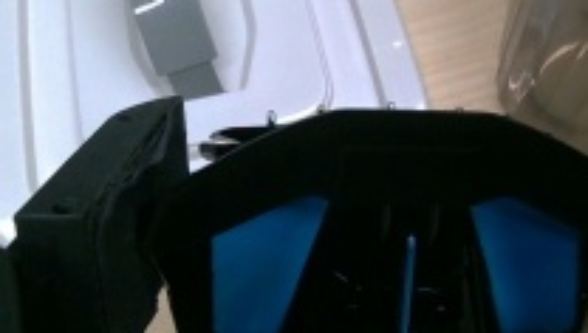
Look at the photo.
Q: Distance from camera to the spot at pixel (117, 86): does it exceed 300 millimetres? True or false?
A: false
Q: What's the camera depth reading for the spot at pixel (267, 29)? Report lengths in mm. No need to be exact.
A: 258 millimetres
Q: What depth does the camera see the spot at pixel (72, 128) at? Report lengths in mm. No need to be exact.
A: 241 millimetres
Q: Depth comparison between the spot at pixel (60, 15) and the spot at pixel (114, 277): which is farther?
A: the spot at pixel (60, 15)
Q: From where this photo was taken, how far away is the spot at pixel (145, 286)? Report lengths in mm. No need to be exact.
A: 83 millimetres
Q: From the camera, how far is the spot at pixel (284, 325)? Report lengths in mm. No need to be exact.
A: 80 millimetres
